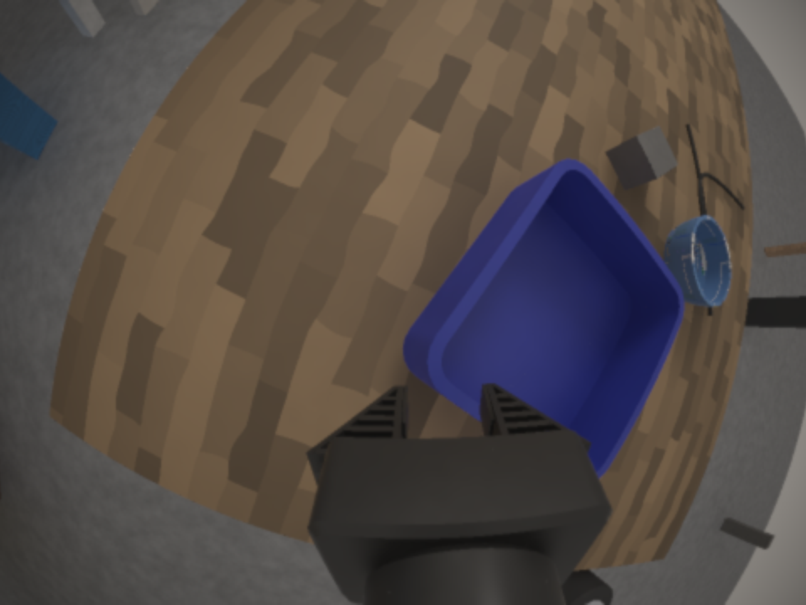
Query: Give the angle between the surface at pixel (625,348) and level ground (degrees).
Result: approximately 89 deg
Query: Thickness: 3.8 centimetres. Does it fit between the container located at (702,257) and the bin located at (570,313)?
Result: yes
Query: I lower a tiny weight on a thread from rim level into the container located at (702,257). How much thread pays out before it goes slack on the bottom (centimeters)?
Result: approximately 3.3 centimetres
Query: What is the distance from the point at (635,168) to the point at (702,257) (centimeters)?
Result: approximately 16.0 centimetres
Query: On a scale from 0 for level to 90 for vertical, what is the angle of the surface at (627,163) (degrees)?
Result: approximately 90 deg
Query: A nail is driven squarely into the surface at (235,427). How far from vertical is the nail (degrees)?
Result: approximately 0 deg
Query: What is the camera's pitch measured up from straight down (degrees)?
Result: approximately 13 deg
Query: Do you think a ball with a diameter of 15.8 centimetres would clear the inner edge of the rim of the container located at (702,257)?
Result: no
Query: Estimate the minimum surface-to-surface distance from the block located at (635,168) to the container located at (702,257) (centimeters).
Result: approximately 6.0 centimetres
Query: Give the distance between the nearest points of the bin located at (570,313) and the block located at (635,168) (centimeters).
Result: approximately 7.9 centimetres
